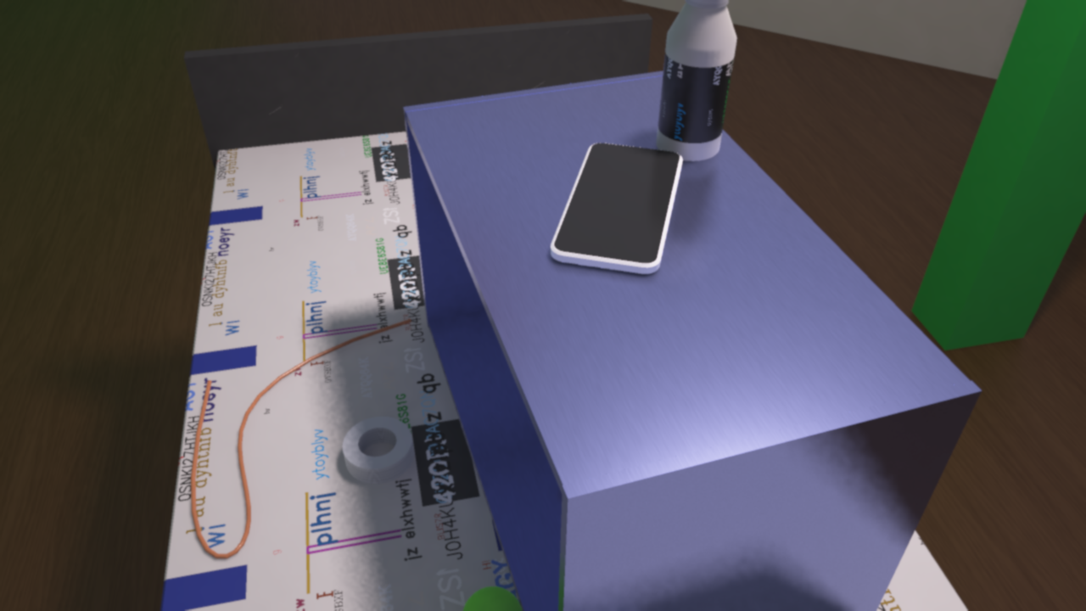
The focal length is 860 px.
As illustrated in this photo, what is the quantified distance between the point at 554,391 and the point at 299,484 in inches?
13.29

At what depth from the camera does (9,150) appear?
8.373ft

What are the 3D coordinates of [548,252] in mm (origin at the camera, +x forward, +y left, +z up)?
(560, -4, 35)

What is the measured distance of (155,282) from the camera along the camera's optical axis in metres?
2.078

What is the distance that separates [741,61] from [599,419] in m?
2.855

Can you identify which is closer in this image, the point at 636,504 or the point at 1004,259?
the point at 636,504

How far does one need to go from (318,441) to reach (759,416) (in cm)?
43.1

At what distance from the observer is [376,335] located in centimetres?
85.1

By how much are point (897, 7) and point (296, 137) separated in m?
2.562

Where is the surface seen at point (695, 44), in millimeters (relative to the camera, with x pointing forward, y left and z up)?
(594, -105, 181)

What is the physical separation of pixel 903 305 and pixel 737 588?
1.684m

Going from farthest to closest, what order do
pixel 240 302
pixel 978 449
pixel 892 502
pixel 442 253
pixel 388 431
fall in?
pixel 978 449 > pixel 240 302 > pixel 442 253 > pixel 388 431 > pixel 892 502

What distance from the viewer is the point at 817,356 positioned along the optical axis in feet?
1.595

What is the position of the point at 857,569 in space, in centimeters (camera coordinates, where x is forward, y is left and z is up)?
(55.7, -20.4, -17.2)

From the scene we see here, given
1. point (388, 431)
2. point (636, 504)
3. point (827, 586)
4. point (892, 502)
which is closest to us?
point (636, 504)

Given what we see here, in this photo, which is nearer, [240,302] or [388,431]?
[388,431]

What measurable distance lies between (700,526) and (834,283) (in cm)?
18.1

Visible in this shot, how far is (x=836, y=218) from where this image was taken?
230.6 centimetres

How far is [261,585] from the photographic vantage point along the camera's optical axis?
0.639m

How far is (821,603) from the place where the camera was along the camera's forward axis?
1.880ft

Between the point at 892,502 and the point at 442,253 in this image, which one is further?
the point at 442,253

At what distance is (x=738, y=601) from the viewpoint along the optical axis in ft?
1.747

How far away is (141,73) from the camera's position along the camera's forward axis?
2957mm
